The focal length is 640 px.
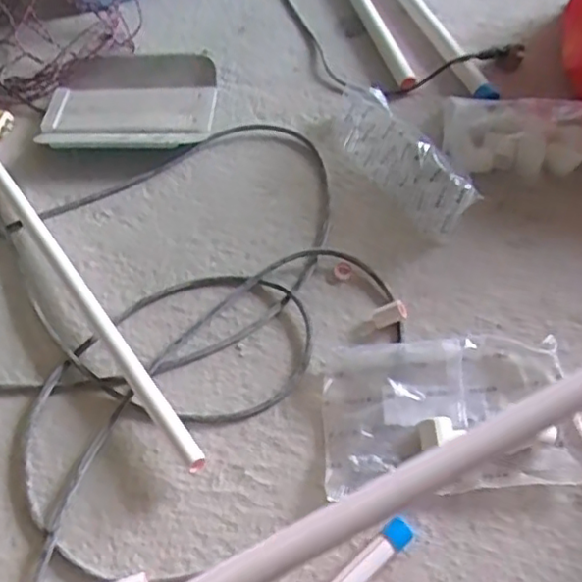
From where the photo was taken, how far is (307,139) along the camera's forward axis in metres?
0.849

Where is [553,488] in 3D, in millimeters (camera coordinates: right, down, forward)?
(237, 178, 582)

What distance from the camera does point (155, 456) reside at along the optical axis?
0.625 m

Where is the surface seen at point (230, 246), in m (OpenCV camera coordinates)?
(-0.073, -0.053, 0.765)

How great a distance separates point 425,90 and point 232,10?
0.368 m

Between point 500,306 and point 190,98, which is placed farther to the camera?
point 190,98

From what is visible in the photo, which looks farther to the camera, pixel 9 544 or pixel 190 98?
pixel 190 98

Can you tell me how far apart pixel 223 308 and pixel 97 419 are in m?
0.177

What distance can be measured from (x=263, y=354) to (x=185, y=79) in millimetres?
462

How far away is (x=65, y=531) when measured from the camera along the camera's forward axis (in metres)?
0.584

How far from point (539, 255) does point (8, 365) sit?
610 millimetres

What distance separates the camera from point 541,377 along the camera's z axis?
64.1cm

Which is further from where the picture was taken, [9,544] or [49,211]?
[49,211]

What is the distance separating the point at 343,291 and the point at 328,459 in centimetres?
19.7

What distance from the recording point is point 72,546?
577 mm

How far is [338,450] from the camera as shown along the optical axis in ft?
2.000

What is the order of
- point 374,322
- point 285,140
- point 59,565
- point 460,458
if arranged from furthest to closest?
point 285,140, point 374,322, point 59,565, point 460,458

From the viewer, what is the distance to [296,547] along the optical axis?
340 millimetres

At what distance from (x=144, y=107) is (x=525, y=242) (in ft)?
1.734

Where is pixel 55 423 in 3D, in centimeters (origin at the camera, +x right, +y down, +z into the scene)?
(-24.0, 13.5, 64.8)

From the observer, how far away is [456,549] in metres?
0.560

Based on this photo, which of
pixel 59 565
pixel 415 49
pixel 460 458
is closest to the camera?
pixel 460 458

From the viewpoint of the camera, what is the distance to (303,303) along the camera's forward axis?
0.710m
